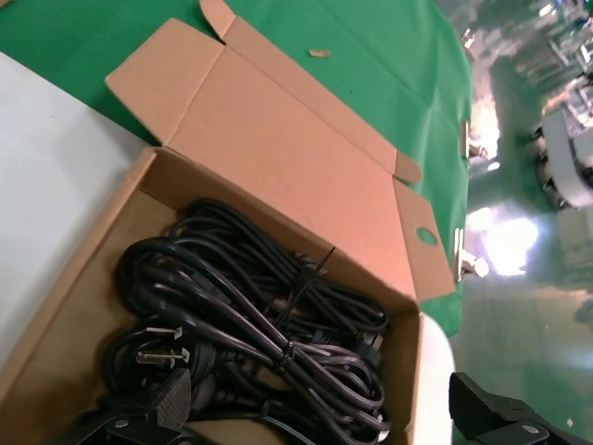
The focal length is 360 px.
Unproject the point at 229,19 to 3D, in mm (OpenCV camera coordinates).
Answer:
(-67, -198, 346)

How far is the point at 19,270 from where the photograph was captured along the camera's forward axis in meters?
0.200

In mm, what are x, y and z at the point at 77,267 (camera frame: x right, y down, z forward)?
(-115, 22, 188)

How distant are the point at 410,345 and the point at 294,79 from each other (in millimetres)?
278

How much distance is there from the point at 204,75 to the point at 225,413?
0.804ft

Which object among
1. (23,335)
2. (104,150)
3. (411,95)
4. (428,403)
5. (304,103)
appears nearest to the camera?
(23,335)

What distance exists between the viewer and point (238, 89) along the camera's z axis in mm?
304

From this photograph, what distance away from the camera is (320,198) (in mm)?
292

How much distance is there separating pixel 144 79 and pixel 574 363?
3.049 meters

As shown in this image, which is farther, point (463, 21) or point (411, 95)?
point (463, 21)

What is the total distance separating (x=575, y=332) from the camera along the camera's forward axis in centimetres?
250.9

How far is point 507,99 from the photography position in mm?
3059

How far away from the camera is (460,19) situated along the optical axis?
300.1 cm

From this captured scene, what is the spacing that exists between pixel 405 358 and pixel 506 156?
2880 mm

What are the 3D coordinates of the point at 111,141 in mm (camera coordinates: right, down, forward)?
(-129, -58, 249)

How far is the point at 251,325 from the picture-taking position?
0.218 meters

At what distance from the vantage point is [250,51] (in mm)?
350

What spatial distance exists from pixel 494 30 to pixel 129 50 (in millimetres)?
4075

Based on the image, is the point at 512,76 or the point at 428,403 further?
the point at 512,76

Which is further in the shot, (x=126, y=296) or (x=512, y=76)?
(x=512, y=76)

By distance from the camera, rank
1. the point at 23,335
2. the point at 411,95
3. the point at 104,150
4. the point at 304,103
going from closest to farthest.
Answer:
1. the point at 23,335
2. the point at 104,150
3. the point at 304,103
4. the point at 411,95

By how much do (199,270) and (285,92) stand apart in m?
0.216

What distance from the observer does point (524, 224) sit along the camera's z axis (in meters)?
2.522
